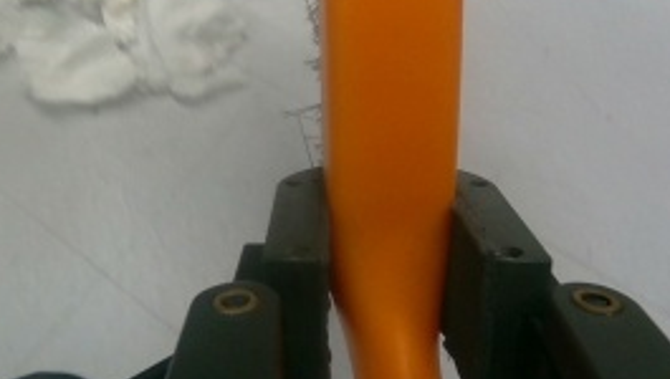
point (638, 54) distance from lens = 21 centimetres.
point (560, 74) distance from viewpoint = 21 centimetres.
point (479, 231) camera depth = 8 centimetres.
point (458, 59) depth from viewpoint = 9 centimetres.
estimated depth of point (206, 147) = 20 centimetres.
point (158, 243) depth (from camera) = 19 centimetres.
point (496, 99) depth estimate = 20 centimetres.
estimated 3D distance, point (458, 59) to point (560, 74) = 14 centimetres.
